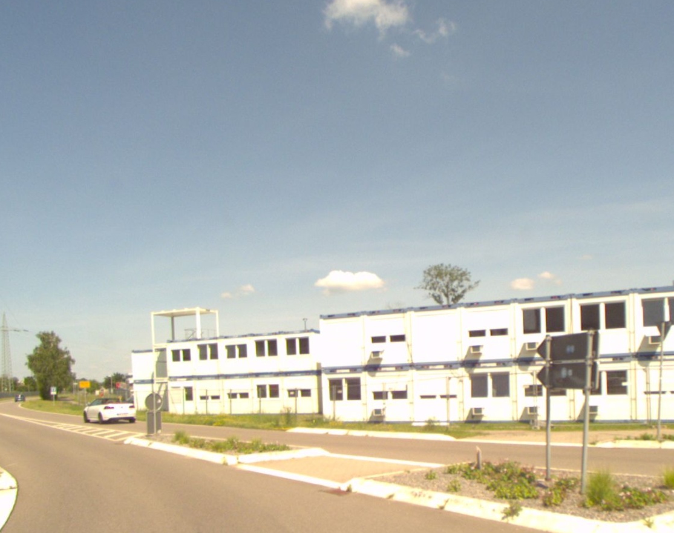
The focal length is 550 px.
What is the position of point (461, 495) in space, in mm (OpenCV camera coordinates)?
(1731, 3134, 7104)

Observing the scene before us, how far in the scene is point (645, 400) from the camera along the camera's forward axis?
2127 cm

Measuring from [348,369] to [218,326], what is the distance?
73.0 ft

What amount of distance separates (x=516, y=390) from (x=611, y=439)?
952 cm

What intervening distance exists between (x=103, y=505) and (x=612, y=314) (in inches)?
1049

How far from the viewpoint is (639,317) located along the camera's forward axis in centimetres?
2206

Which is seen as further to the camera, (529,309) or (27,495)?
(529,309)

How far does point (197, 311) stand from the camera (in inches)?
1797

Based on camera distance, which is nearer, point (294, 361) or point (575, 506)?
point (575, 506)

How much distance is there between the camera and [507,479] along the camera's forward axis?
308 inches

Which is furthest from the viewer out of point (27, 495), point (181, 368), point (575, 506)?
point (181, 368)

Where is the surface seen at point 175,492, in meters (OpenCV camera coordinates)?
(-2.77, 3.79, 8.99)

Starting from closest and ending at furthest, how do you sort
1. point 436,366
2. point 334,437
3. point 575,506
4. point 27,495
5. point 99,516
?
1. point 575,506
2. point 99,516
3. point 27,495
4. point 334,437
5. point 436,366

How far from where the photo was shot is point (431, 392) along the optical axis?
2544 cm

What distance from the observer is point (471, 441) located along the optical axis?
15430mm

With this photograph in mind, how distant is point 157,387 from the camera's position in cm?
4961

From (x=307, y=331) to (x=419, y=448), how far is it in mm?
22576

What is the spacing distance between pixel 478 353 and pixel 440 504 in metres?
18.5

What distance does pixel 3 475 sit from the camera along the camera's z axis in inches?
452

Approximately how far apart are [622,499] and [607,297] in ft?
61.2

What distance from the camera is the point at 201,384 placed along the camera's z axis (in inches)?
1569

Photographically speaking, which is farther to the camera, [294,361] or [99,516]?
[294,361]

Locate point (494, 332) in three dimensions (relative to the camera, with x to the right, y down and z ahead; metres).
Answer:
(8.72, 3.57, 29.90)
